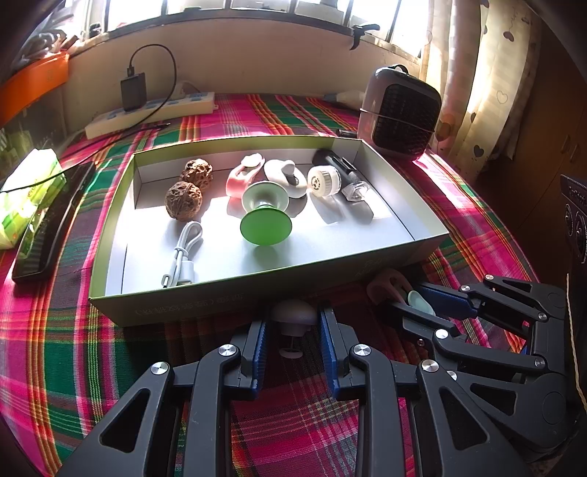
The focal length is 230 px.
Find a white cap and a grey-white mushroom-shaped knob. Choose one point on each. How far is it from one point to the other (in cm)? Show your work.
White cap: pixel (323, 180), depth ≈ 18.3 cm
Grey-white mushroom-shaped knob: pixel (294, 312), depth ≈ 10.7 cm
Gap across the image ≈ 9.2 cm
Depth gap = 18.3 - 10.7 = 7.6 cm
Total distance = sqrt(gap across the image^2 + depth gap^2) = sqrt(9.2^2 + 7.6^2) = 11.9 cm
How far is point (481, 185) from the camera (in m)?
0.699
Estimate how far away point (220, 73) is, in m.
0.363
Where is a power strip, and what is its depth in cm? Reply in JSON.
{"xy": [177, 109], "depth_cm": 28.6}
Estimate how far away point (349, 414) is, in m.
0.097
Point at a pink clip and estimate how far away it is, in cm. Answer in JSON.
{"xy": [240, 180], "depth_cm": 16.8}
